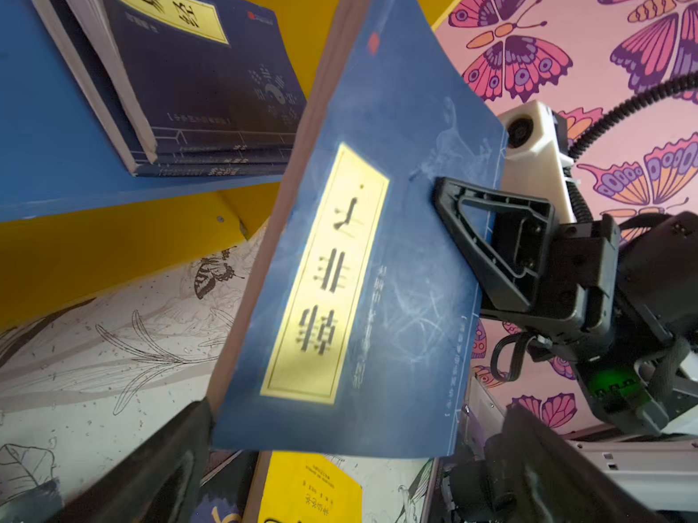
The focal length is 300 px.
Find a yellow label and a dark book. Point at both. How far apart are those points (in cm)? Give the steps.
Yellow label: at (308, 350), depth ~ 10.6 cm
Dark book: at (341, 371), depth ~ 11.4 cm
Offset in the image plane ~ 1.5 cm
Depth offset = 11.4 - 10.6 = 0.8 cm
Total distance = sqrt(offset in the image plane**2 + depth offset**2) = sqrt(1.5**2 + 0.8**2) = 1.7 cm
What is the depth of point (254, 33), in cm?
28.6
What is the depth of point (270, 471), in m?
0.248
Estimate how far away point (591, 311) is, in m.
0.154
